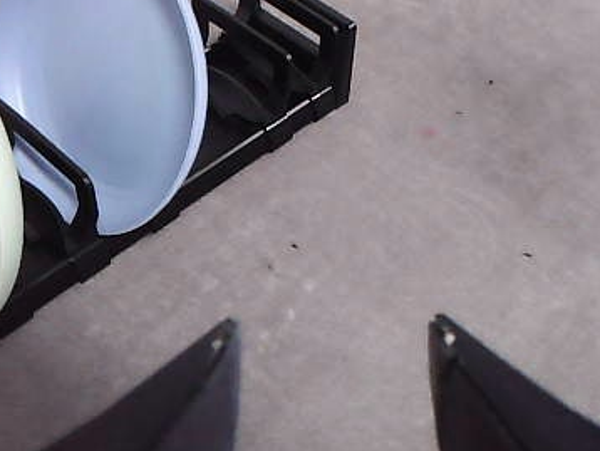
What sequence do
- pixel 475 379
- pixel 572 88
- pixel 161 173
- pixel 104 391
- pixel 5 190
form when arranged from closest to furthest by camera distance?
pixel 475 379
pixel 5 190
pixel 104 391
pixel 161 173
pixel 572 88

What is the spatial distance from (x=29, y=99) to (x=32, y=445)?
0.24m

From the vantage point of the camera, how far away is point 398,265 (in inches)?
20.45

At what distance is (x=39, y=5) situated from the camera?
20.30 inches

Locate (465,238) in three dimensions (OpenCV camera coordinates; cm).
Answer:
(11.7, 1.0, 53.6)

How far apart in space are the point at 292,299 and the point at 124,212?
0.12 metres

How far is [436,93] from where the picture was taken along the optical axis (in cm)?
63.2

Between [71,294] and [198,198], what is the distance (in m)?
0.11

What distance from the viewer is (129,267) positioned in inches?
20.32

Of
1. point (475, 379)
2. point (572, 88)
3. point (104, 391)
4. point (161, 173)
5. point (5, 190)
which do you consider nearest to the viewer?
point (475, 379)

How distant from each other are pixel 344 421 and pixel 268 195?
0.18 meters

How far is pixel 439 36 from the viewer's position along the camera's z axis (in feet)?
2.23

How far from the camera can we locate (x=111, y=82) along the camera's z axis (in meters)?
0.51

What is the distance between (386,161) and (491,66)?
0.513ft

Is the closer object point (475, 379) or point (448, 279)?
point (475, 379)

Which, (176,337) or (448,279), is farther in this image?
(448,279)

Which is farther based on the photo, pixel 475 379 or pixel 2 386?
pixel 2 386

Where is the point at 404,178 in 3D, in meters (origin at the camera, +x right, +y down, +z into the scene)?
(0.079, -0.035, 0.570)

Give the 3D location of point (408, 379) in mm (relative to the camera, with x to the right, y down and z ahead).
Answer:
(66, 94, 467)

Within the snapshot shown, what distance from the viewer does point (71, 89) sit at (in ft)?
1.72

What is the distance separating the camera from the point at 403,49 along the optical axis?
0.67 m

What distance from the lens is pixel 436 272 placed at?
517 mm

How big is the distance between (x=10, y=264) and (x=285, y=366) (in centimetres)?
16.9
